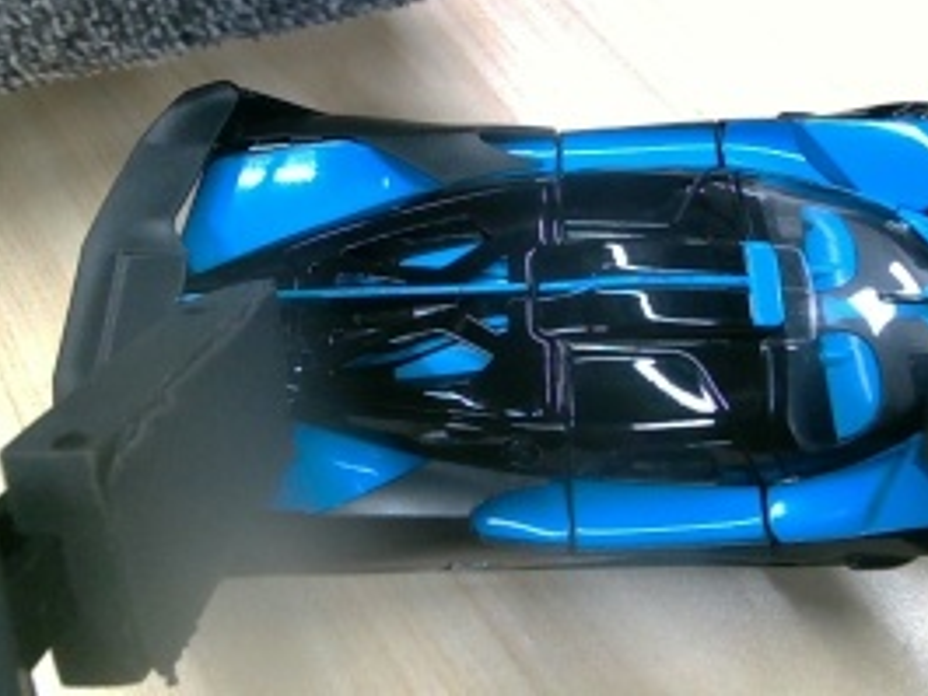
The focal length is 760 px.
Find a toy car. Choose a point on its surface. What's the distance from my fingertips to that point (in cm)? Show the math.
Where the fingertips would meet: pixel (598, 319), depth ≈ 11.2 cm
Toy car: pixel (614, 316), depth ≈ 9.4 cm
Forward = object depth - fingertip depth = 9.4 - 11.2 = -1.8 cm
Right of the fingertips ≈ 0.1 cm
Down from the fingertips ≈ -0.1 cm
Distance = √(forward² + right² + down²) = √((-1.8)² + 0.1² + (-0.1)²) = 1.8 cm
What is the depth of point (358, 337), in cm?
10.0
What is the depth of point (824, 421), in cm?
9.8
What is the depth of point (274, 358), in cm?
8.0
